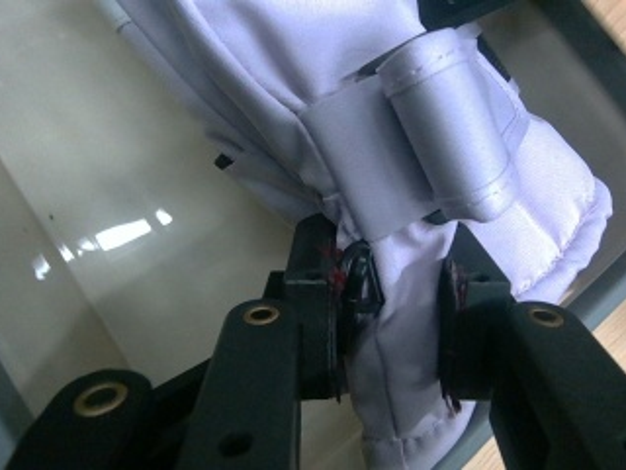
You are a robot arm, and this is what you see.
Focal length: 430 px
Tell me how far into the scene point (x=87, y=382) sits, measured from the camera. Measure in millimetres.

62 mm

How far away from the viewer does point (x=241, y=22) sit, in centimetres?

9 cm

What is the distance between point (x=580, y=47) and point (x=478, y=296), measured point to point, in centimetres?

12 cm

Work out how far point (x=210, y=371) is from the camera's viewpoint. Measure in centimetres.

6 cm

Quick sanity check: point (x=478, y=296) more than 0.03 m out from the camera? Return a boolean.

true

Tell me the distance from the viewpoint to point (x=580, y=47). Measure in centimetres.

14 cm

